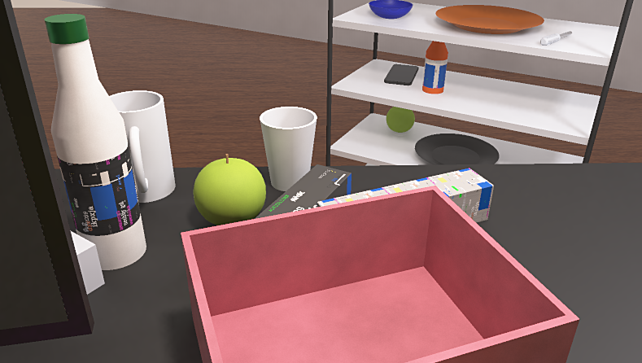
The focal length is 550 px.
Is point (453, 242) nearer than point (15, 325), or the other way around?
point (15, 325)

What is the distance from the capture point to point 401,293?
1.640ft

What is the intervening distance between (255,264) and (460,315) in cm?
18.2

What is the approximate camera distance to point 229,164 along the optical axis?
0.570 metres

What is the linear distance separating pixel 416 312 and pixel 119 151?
0.297 meters

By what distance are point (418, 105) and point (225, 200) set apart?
0.879 metres

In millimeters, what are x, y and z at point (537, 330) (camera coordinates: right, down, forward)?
(134, 93, 341)

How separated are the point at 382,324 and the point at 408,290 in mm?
51

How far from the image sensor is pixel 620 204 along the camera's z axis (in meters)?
0.642

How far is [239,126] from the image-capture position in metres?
2.558

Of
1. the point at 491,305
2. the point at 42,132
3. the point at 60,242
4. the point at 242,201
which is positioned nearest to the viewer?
the point at 42,132

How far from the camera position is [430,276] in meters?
0.521

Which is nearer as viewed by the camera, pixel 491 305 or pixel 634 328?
pixel 491 305

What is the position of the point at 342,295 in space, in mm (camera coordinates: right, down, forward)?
(19, 102, 497)

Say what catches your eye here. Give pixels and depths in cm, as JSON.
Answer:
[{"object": "cup", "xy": [288, 143], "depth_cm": 62.2}, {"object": "bottle", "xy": [93, 149], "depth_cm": 47.0}, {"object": "mug", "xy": [150, 142], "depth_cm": 60.8}]

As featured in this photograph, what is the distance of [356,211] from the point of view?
473 millimetres

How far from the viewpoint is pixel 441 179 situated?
0.599m

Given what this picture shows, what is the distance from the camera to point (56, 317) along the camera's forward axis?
0.272m
